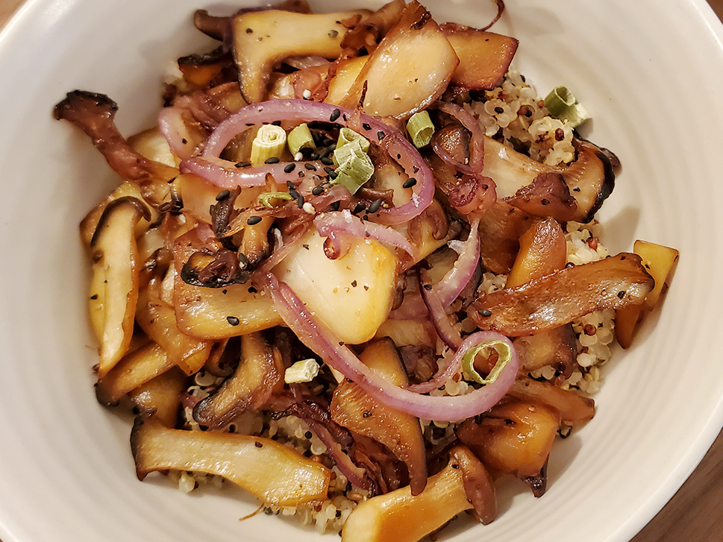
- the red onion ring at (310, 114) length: 5 cm
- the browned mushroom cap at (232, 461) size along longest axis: 5 cm
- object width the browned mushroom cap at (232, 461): 1 cm
